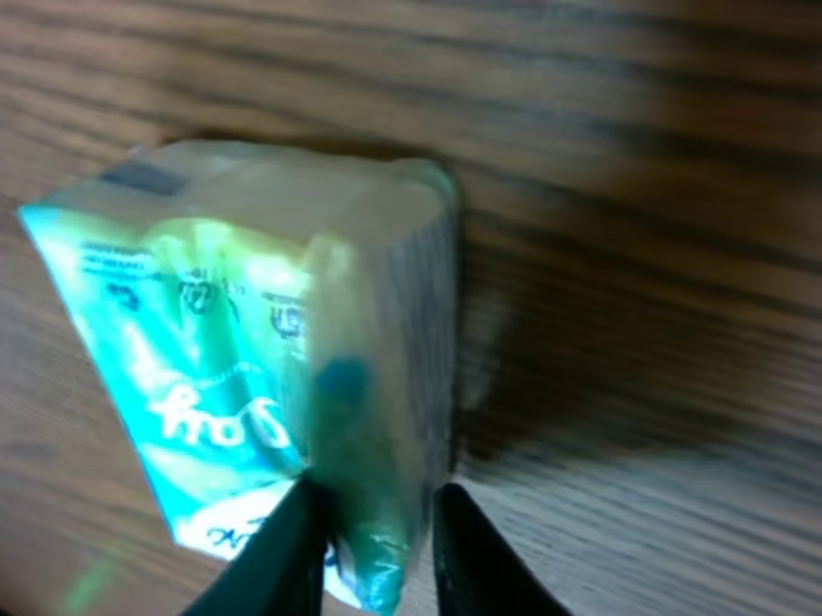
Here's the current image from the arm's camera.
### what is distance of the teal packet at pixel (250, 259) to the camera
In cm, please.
It's 6.0 centimeters away.

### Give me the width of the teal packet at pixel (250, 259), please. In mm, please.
That'd be about 52 millimeters.

